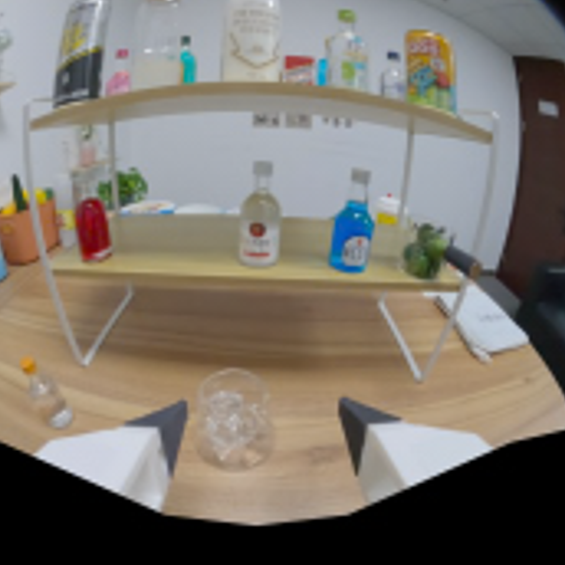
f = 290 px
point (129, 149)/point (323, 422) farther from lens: Point (129, 149)
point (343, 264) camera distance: 27.7 cm
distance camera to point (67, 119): 18.3 cm
